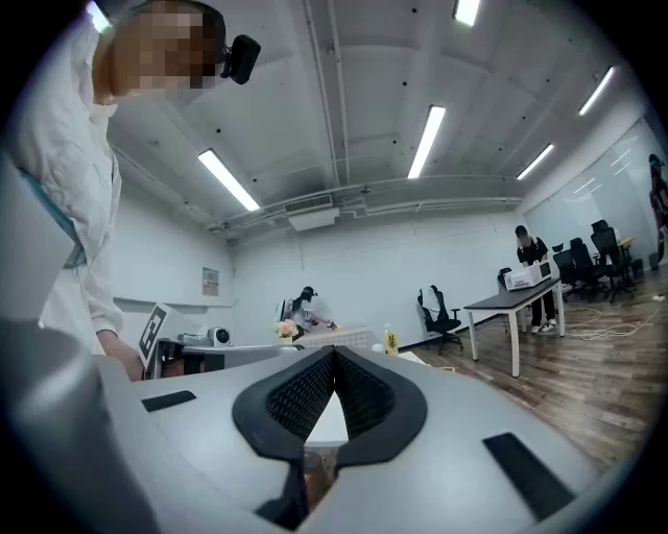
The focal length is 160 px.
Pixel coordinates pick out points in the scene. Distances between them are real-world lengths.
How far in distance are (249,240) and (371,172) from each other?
9.759ft

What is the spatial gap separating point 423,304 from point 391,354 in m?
2.179

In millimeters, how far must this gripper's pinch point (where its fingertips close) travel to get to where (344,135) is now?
2490

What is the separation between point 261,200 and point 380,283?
2.761 m

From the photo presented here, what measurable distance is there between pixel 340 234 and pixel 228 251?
8.412ft

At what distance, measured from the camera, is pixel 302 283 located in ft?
9.943

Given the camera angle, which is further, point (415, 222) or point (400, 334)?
point (415, 222)

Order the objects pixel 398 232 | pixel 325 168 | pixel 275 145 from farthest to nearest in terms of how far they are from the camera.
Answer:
pixel 398 232
pixel 325 168
pixel 275 145

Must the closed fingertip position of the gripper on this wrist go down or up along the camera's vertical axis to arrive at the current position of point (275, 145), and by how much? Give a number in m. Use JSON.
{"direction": "up", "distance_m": 1.749}

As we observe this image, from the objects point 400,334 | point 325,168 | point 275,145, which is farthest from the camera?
point 400,334

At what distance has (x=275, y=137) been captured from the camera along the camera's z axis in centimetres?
167.4

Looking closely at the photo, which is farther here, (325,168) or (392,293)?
(392,293)

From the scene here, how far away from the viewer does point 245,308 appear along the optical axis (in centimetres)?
301.7

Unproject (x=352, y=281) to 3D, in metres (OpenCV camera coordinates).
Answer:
(0.319, 0.258, 2.952)

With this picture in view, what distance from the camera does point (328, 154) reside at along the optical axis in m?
2.036

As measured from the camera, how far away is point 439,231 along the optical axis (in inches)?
117.89

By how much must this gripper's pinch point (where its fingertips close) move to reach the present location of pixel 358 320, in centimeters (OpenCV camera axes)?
(43.0, 92.0, 267.7)

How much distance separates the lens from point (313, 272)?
10.019 ft

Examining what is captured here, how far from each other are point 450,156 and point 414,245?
2154mm

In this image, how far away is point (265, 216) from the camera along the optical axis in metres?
2.795

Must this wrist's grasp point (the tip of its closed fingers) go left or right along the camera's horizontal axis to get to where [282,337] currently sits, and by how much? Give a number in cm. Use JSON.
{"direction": "left", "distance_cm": 26.7}

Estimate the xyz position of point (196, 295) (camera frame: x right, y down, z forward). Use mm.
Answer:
(-2366, 484, 2173)

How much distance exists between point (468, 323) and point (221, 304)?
494.5 cm

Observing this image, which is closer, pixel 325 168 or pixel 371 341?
pixel 325 168

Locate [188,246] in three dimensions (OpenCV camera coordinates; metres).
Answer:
(-2.520, -0.357, 2.126)

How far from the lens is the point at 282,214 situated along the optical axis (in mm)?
2803

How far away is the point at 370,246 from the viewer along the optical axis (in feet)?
10.059
